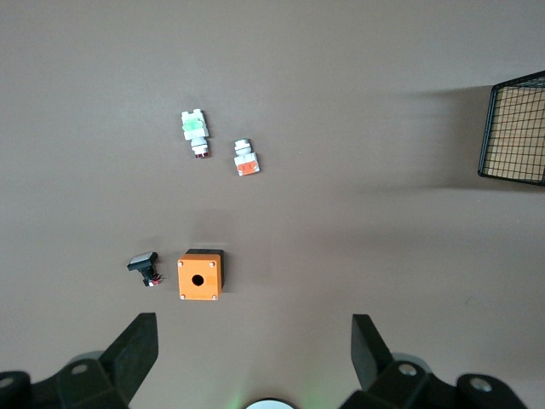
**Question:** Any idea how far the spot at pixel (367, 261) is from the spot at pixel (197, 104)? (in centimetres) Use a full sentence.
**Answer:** A string stretched from the spot at pixel (367, 261) to the spot at pixel (197, 104) would measure 43.6 centimetres.

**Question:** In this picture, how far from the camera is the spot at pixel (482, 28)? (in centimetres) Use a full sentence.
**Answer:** Measured from the camera, the spot at pixel (482, 28) is 55.3 centimetres away.

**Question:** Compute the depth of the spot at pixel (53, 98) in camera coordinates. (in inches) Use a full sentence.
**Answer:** In this image, the depth of the spot at pixel (53, 98) is roughly 23.8 inches.

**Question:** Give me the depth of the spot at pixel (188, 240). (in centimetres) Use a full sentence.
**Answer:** The spot at pixel (188, 240) is at a depth of 65.1 centimetres.

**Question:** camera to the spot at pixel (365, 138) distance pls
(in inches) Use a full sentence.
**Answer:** The camera is separated from the spot at pixel (365, 138) by 23.5 inches.

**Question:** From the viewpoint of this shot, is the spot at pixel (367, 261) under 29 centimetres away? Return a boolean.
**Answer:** false

